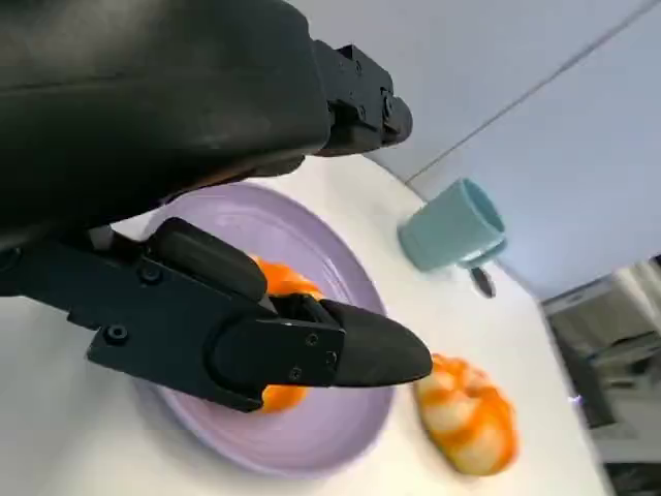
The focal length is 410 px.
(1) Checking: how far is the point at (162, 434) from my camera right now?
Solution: About 19 cm
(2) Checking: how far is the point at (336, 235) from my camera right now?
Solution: About 31 cm
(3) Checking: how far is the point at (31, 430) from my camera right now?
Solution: About 16 cm
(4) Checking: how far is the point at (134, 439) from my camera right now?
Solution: About 18 cm
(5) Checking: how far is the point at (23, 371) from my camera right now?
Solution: About 16 cm
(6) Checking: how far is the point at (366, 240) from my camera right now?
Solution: About 38 cm
